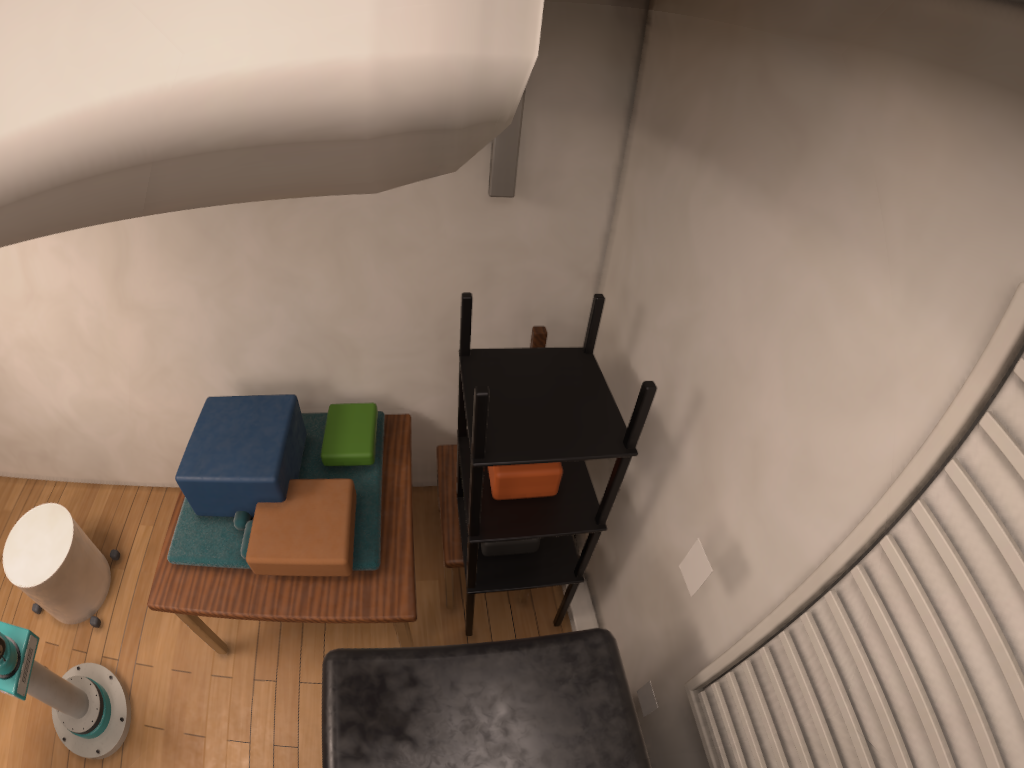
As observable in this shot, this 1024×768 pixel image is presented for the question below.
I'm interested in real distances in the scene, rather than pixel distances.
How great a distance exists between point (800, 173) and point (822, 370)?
1.418 feet

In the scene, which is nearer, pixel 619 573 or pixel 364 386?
pixel 619 573

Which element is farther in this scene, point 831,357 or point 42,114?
point 831,357

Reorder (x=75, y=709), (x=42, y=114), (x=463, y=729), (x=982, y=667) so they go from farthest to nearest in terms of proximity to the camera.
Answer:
(x=75, y=709), (x=463, y=729), (x=982, y=667), (x=42, y=114)

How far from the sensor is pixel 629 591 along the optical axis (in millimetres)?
1878

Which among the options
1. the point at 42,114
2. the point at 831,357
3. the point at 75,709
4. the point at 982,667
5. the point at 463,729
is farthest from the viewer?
the point at 75,709

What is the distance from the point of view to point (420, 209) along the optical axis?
1.823 meters

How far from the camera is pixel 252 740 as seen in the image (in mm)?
1593

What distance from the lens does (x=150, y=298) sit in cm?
180.7

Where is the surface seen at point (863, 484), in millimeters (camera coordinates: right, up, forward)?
(671, -192, 750)

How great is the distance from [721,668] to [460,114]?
54.98 inches

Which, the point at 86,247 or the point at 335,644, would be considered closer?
the point at 86,247

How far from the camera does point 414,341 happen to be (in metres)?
2.224

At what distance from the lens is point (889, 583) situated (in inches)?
24.12

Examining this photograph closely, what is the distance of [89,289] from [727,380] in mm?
2682

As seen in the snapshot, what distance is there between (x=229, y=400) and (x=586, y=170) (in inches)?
71.62

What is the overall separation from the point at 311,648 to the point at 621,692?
1705 millimetres

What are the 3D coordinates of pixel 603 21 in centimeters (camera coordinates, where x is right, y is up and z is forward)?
(33.5, 132.7, 142.2)

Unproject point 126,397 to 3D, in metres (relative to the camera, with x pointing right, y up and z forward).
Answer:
(-2.136, -0.075, 2.115)

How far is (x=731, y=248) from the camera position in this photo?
1.168 metres

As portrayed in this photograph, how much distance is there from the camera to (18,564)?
1503mm

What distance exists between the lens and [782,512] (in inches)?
39.06

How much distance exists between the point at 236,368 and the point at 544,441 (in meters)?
1.650
